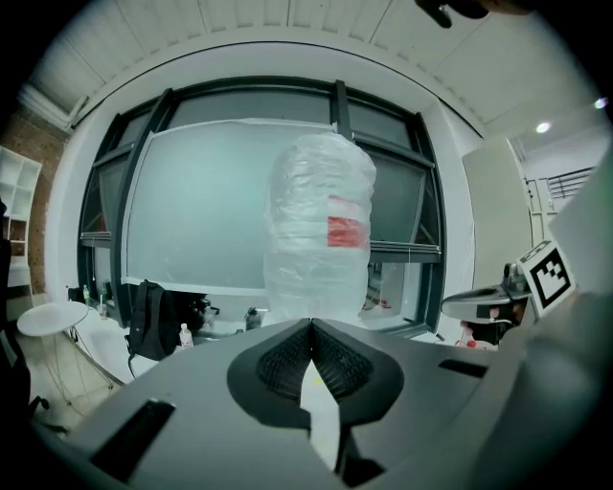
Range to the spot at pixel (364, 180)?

285 mm

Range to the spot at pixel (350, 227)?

279 mm

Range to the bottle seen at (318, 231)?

258 mm

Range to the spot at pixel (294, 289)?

260 mm

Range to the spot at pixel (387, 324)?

1128 mm

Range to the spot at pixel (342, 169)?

263 mm

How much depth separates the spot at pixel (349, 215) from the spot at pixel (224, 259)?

525 mm

